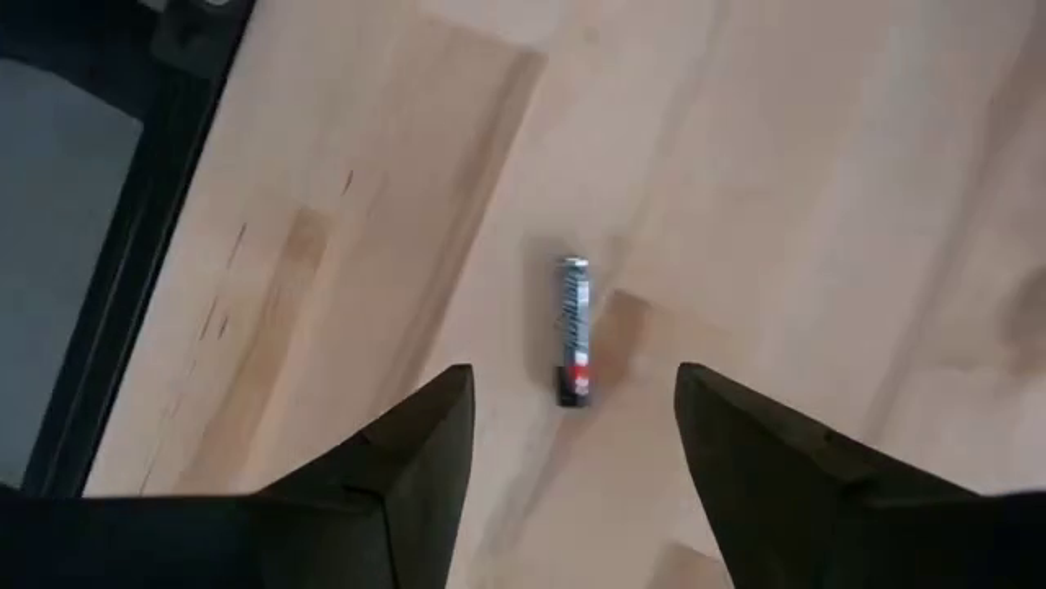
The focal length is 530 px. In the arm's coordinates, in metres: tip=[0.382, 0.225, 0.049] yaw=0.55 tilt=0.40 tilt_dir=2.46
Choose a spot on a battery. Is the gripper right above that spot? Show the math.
Battery: pixel (572, 373)
Going straight down, the gripper lands at: (589, 364)
Gap right in the picture ≈ -0.005 m
Gap up in the picture ≈ -0.003 m
Picture right, in the arm's axes = (cos(yaw), sin(yaw)) = (cos(0.55), sin(0.55)) = (0.853, 0.523)
Picture up, in the arm's axes = (-sin(yaw), cos(yaw)) = (-0.523, 0.853)
Move = gap right × picture right + gap up × picture up = -0.005 × (0.853, 0.523) + (-0.003) × (-0.523, 0.853) = (-0.003, -0.005) m
Goal = tip + move = (0.382, 0.225) + (-0.003, -0.005) = (0.379, 0.220) m
Length of the move = √((-0.003)² + (-0.005)²) = 0.006 m
Lined up (within 0.02 m)? 0.006 < 0.02, so yes
